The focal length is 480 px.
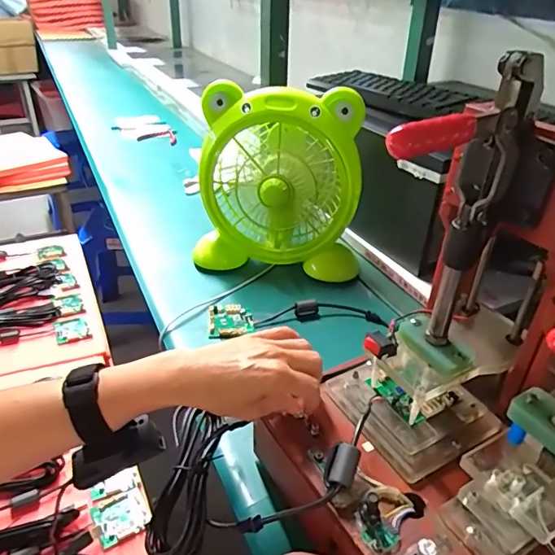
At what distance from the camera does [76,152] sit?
2353mm

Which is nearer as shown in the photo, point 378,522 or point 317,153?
point 378,522

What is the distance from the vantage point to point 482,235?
33.2 cm

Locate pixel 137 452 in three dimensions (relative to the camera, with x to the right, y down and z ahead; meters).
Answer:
(-0.113, 0.141, 0.382)

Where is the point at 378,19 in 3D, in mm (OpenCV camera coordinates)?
(283, -721, 1334)

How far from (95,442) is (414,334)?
10.49 inches

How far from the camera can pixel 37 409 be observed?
13.81 inches

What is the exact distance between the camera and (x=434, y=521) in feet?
1.103

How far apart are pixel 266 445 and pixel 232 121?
434mm

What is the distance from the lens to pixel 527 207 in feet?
1.044

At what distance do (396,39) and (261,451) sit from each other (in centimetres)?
131.5

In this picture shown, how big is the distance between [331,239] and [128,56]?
2206 mm

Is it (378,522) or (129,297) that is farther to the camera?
(129,297)

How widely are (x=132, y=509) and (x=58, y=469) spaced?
0.373 ft

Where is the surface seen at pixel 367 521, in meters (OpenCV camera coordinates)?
(0.062, 0.167, 0.327)

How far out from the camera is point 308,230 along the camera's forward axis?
79.7cm

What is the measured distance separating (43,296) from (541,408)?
2.922 ft

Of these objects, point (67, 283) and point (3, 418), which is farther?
point (67, 283)

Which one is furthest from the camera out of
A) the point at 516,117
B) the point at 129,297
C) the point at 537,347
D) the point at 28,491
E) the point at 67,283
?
the point at 129,297

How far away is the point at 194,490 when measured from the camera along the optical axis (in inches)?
14.77

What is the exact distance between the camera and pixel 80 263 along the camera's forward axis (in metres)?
1.055

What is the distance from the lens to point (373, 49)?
1.422m

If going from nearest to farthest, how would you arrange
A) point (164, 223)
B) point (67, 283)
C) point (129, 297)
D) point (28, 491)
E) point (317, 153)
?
point (28, 491)
point (317, 153)
point (67, 283)
point (164, 223)
point (129, 297)
